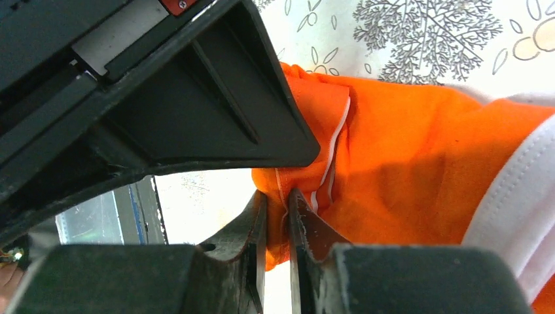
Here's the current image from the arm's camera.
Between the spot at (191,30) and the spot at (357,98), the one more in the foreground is the spot at (191,30).
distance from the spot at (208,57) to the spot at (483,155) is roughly 4.3 in
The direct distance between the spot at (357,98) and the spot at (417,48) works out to 1.3 in.
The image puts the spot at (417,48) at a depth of 5.0 in.
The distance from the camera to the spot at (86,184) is 3.1 in.
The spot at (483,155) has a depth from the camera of 4.3 in.
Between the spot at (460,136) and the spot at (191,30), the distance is 4.2 in.
